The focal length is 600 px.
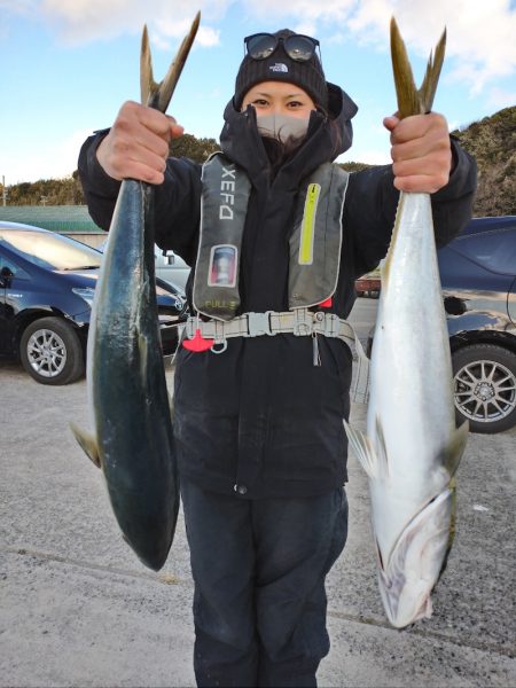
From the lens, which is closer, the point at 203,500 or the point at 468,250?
the point at 203,500

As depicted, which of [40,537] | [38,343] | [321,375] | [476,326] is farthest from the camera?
[38,343]

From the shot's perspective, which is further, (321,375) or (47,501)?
(47,501)

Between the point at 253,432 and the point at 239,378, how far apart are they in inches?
6.5

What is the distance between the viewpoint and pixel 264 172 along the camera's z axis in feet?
6.04

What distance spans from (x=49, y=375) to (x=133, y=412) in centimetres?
532

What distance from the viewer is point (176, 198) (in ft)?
5.91

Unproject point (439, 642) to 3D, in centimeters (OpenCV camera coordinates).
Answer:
(73, 120, 241)

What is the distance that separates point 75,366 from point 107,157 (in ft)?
16.8

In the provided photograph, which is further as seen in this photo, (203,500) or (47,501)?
(47,501)

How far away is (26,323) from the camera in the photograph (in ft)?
21.6

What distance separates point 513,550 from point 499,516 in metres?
0.43

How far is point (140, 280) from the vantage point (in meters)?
1.55

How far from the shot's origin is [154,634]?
243cm

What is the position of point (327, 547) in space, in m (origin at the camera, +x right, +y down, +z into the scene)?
(0.21, 0.62, 1.82)

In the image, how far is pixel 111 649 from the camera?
233 centimetres

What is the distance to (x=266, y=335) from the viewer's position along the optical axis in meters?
1.76

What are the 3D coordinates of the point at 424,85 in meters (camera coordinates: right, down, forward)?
(0.41, -0.63, 1.46)

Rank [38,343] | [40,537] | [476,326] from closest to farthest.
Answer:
[40,537], [476,326], [38,343]

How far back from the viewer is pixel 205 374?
1778 millimetres

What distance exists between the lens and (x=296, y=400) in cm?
174

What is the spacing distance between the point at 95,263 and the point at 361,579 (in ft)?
17.8

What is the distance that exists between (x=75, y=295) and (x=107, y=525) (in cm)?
355
